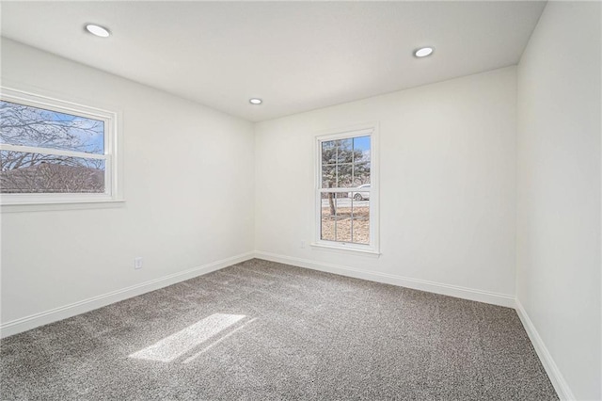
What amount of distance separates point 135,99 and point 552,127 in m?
3.84

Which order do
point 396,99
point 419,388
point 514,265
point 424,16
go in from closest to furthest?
point 419,388, point 424,16, point 514,265, point 396,99

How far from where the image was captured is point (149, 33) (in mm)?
2160

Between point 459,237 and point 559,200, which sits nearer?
point 559,200

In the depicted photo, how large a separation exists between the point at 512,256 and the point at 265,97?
335cm

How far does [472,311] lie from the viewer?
2.68 m

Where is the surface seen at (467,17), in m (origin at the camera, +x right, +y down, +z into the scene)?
(1.22, -1.34, 1.99)

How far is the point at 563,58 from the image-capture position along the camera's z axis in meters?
1.61

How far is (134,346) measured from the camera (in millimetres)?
2076

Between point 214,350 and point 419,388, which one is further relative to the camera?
point 214,350

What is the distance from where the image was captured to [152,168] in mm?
3289

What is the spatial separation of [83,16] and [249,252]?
11.9 feet

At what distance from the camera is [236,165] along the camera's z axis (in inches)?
175

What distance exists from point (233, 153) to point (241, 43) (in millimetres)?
2236

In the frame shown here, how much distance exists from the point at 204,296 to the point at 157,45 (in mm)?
2536

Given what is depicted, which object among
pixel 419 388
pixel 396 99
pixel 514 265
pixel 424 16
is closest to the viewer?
pixel 419 388

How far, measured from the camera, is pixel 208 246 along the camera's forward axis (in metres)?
4.01

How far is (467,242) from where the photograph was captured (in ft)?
9.82

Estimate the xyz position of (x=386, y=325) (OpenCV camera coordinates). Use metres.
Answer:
(0.76, 1.11, 2.42)

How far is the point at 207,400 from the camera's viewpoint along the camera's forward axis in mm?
1544

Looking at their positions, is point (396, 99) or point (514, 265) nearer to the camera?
point (514, 265)

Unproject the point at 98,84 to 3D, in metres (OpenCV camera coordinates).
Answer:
(-2.09, -1.20, 2.79)

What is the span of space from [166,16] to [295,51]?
1.05 meters
